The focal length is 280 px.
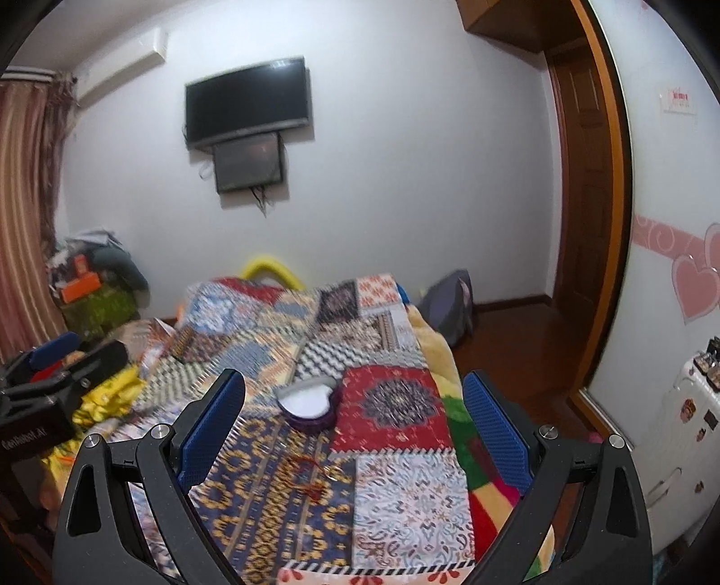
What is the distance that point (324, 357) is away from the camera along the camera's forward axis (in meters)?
0.530

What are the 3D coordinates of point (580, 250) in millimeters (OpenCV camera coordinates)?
(1557, -323, 1388)

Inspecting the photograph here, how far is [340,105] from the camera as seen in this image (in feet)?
4.221

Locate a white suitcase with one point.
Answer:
(684, 450)

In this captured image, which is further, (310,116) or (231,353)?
(310,116)

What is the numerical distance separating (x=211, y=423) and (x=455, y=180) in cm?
174.1

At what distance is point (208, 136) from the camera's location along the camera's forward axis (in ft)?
3.976

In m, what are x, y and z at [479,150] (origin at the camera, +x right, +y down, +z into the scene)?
(0.804, -0.919, 1.427)

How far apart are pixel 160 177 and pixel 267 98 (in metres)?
0.814

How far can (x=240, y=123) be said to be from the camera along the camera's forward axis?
1.209 meters

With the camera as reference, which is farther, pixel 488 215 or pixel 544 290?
pixel 544 290

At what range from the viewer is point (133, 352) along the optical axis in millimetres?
905

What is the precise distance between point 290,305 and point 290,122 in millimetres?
1022

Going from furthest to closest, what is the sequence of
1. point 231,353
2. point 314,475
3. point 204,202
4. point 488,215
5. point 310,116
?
point 488,215 → point 204,202 → point 310,116 → point 231,353 → point 314,475

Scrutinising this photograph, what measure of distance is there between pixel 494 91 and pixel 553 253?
126.2 centimetres

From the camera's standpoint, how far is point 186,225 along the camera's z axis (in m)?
1.450

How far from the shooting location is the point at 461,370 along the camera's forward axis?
132.6cm

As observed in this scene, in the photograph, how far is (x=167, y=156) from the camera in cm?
127.2
